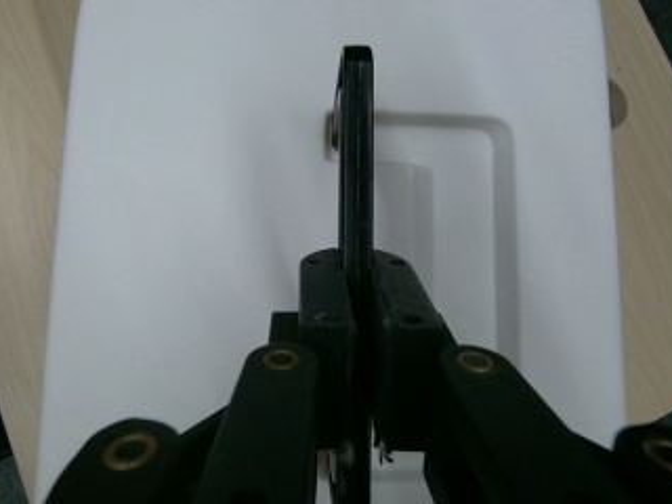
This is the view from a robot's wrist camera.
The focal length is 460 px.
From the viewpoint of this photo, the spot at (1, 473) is 927 millimeters away.
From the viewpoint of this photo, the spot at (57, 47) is 320 millimeters away.
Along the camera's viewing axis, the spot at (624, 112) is 411 millimeters out.
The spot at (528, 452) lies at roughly 54 millimeters from the camera.
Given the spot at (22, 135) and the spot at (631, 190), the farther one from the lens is the spot at (631, 190).
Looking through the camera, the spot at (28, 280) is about 290 millimeters away.
